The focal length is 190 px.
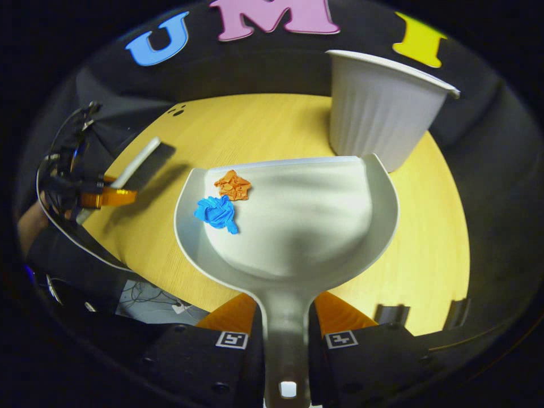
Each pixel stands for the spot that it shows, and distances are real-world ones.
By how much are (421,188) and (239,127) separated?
1.446 feet

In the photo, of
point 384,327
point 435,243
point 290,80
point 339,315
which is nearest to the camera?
point 384,327

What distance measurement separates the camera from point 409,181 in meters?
0.279

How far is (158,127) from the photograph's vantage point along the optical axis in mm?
513

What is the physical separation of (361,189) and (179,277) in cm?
28.4

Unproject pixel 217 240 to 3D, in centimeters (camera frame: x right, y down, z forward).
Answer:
(-5.5, 4.1, 17.1)

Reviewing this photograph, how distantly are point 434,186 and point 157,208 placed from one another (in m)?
0.574

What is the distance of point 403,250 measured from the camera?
217 mm

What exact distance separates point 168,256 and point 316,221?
0.817 feet

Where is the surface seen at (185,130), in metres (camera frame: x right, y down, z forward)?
(-0.259, -0.246, 0.453)

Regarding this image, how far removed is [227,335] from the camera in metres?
0.062

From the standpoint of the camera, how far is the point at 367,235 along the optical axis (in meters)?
0.142

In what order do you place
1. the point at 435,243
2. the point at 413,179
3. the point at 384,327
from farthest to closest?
1. the point at 413,179
2. the point at 435,243
3. the point at 384,327

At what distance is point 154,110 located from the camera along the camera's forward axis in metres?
0.628

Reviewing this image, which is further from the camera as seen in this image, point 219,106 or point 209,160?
point 219,106

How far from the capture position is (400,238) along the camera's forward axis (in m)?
0.228

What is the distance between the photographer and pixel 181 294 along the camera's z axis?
219 mm

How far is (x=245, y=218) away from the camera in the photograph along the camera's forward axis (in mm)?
177

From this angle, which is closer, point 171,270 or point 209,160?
point 171,270

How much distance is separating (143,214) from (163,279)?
0.166m

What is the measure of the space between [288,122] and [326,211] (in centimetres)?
32.7

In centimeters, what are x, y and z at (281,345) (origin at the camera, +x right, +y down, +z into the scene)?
(0.4, 9.2, 7.3)

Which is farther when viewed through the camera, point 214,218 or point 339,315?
point 214,218
